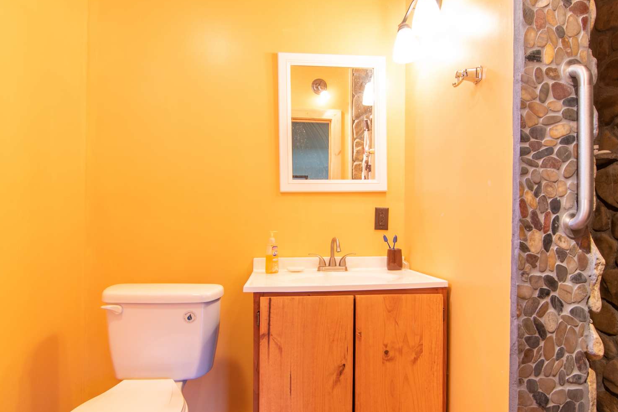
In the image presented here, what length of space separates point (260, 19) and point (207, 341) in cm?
161

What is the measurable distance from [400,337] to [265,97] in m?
1.34

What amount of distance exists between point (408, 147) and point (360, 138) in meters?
0.26

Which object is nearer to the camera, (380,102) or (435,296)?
(435,296)

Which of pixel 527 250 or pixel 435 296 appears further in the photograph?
pixel 435 296

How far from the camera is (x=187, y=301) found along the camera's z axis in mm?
1347

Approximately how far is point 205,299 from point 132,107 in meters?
1.07

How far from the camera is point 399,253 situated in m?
1.65

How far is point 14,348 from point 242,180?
1.09 meters

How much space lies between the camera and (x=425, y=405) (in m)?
1.18

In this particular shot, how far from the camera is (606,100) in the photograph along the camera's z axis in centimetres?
157

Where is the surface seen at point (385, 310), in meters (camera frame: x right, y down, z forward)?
(0.30, 0.41, 1.22)

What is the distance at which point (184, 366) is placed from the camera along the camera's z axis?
135 centimetres

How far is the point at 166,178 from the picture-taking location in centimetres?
175

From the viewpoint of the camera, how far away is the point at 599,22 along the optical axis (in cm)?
163

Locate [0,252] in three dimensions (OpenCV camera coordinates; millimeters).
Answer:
(-1070, 168, 1245)

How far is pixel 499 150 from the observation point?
0.97m

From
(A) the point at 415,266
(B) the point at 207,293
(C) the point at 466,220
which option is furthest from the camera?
(A) the point at 415,266

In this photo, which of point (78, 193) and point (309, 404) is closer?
point (309, 404)

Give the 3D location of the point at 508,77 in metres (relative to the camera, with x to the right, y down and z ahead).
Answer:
(0.60, -0.38, 0.94)

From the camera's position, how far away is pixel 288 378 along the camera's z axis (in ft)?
3.95

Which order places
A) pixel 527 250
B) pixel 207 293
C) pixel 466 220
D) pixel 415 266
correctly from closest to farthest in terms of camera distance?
1. pixel 527 250
2. pixel 466 220
3. pixel 207 293
4. pixel 415 266

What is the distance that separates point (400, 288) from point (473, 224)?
0.36 m
